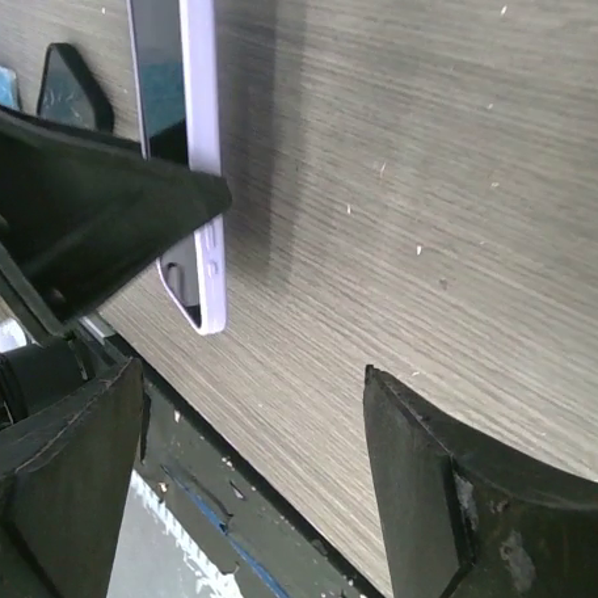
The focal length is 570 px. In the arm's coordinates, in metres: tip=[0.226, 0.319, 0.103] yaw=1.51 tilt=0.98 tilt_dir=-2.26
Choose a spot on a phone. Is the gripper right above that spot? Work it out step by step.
Phone: pixel (198, 295)
Where the gripper would land: (446, 305)
Offset right in the picture ≈ -0.083 m
Offset up in the picture ≈ -0.008 m
Picture right, in the arm's axes = (cos(yaw), sin(yaw)) = (cos(1.51), sin(1.51)) = (0.061, 0.998)
Picture up, in the arm's axes = (-sin(yaw), cos(yaw)) = (-0.998, 0.061)
Move = offset right × picture right + offset up × picture up = -0.083 × (0.061, 0.998) + (-0.008) × (-0.998, 0.061) = (0.003, -0.083) m
Target = tip + move = (0.226, 0.319) + (0.003, -0.083) = (0.229, 0.236) m
Length of the move = √(0.003² + (-0.083)²) = 0.083 m
Lined up (within 0.02 m)? 0.083 ≥ 0.02, so no
